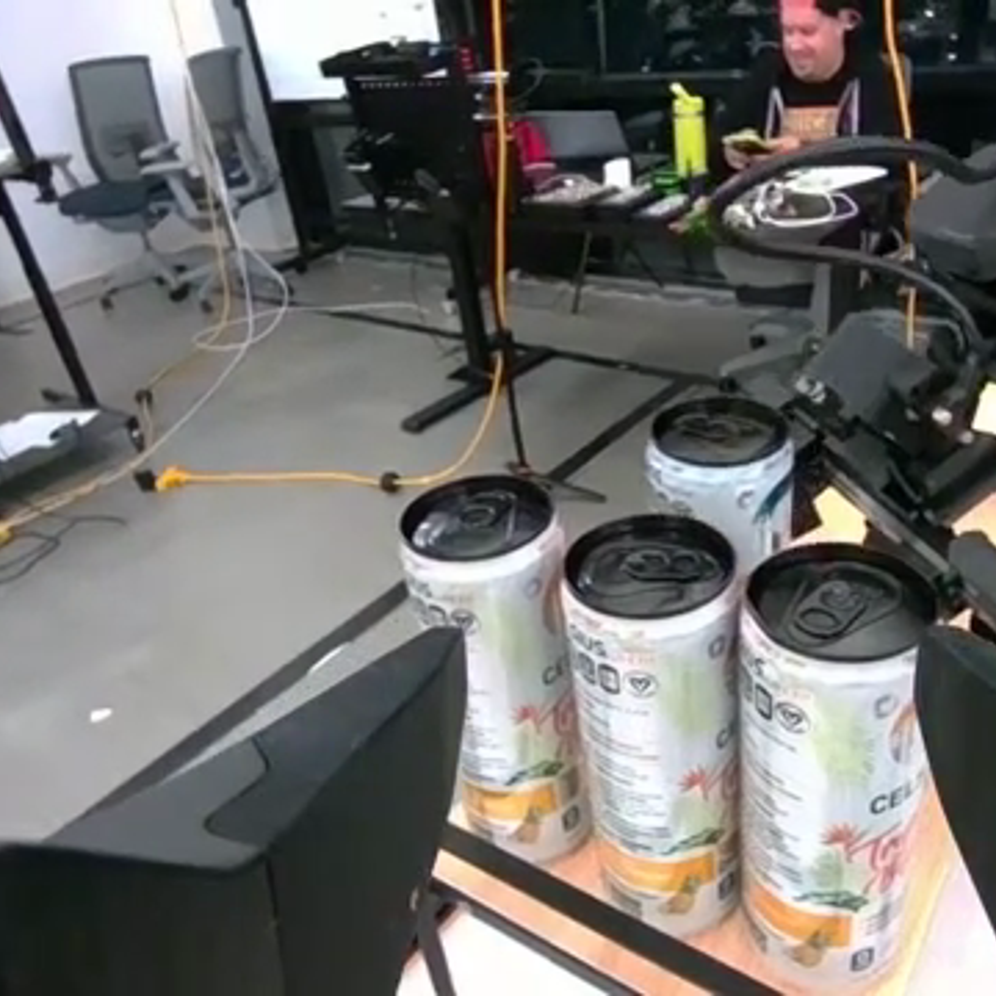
Can you tell how far the silver beverage can near (720,438) is from the camera, in cm?
Answer: approximately 35.2 cm
Can you tell how far the pineapple can near (836,604) is from the camera, in cm?
Answer: approximately 25.3 cm
how far left-right is the silver beverage can near (720,438) relative to the hand
Give it in cm.
Answer: 3.5 cm to the right
